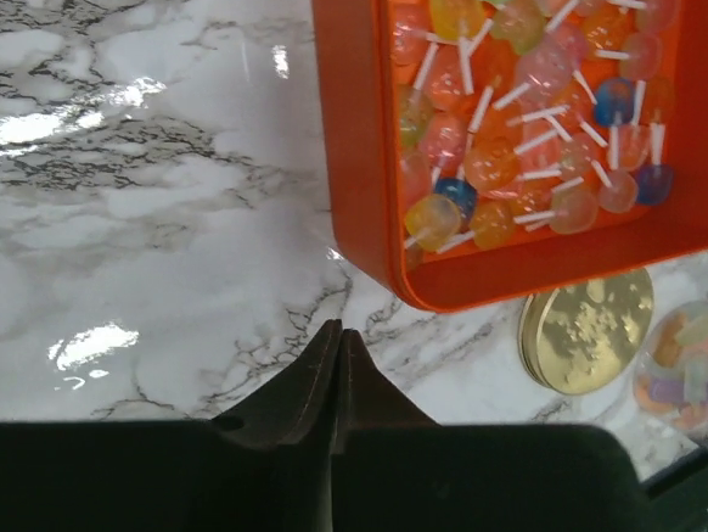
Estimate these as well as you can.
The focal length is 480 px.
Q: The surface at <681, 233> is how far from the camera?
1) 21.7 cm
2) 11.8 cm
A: 1)
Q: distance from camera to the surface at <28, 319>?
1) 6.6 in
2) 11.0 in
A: 1)
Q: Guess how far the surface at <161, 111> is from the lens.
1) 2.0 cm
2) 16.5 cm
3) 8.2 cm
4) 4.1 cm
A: 2)
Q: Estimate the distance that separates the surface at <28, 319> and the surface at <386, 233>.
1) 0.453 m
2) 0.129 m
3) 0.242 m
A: 2)
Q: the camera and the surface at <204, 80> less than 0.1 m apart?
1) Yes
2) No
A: 2)
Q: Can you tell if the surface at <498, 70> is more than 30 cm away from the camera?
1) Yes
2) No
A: 2)
